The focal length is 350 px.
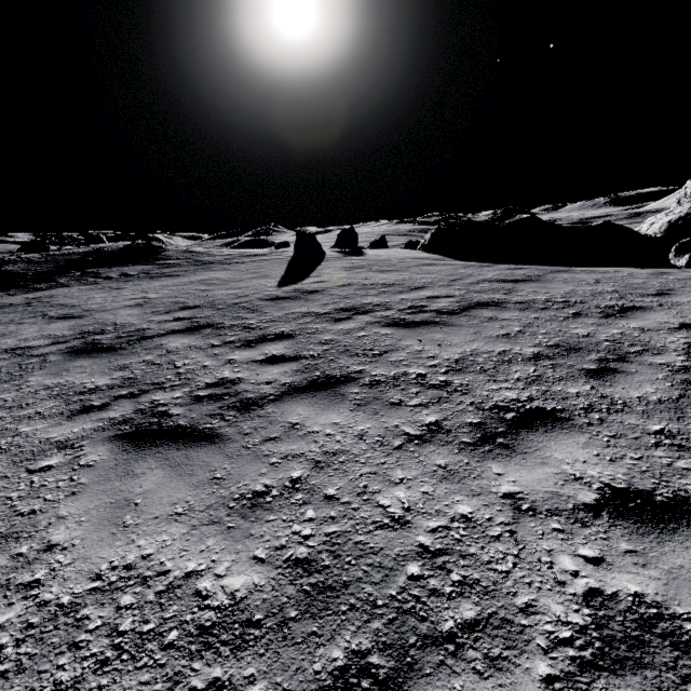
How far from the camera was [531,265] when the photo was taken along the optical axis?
12.7 m

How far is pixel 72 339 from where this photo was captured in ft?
23.5

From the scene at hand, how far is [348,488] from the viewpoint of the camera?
2.49 m

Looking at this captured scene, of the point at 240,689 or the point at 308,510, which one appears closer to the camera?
the point at 240,689

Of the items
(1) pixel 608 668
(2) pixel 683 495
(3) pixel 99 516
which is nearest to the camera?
(1) pixel 608 668

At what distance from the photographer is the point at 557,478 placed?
94.0 inches

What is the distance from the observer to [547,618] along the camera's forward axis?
1.60m

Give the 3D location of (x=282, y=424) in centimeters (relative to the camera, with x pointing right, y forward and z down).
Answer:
(-62, 337, 77)

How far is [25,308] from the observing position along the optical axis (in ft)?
37.1

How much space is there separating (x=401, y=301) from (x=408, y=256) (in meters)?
8.97

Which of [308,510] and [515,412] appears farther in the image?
[515,412]

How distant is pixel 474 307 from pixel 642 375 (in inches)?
127

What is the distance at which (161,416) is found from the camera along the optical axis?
3773 millimetres

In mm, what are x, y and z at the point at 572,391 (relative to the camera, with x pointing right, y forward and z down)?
(2261, 3438, 457)

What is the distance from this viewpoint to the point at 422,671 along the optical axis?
146 centimetres

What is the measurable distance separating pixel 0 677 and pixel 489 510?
103 inches

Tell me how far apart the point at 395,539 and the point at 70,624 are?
1768mm

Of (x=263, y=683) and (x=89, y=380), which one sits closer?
(x=263, y=683)

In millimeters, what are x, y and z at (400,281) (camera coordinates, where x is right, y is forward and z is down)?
(1507, 9547, -1775)

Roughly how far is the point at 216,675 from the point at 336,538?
2.72ft

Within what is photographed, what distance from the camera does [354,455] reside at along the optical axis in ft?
9.31

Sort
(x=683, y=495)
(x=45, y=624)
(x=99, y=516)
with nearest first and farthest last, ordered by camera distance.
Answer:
1. (x=45, y=624)
2. (x=683, y=495)
3. (x=99, y=516)

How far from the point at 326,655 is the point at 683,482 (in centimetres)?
246
